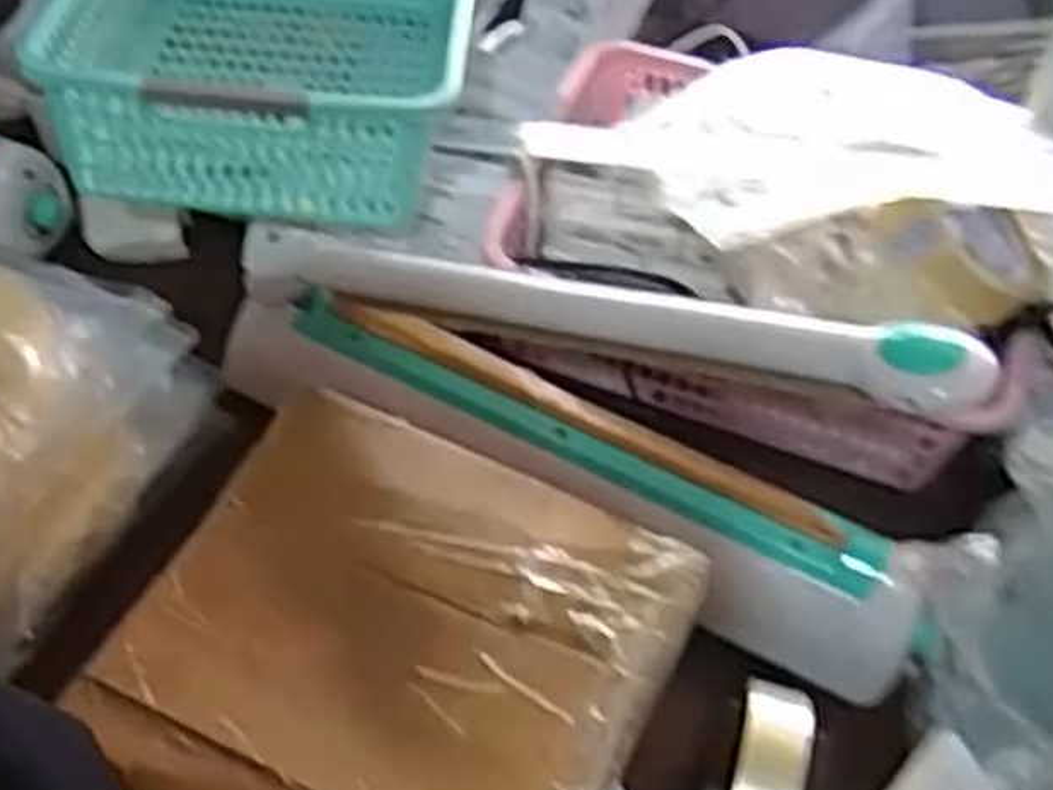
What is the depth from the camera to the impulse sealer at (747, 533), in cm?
62.8
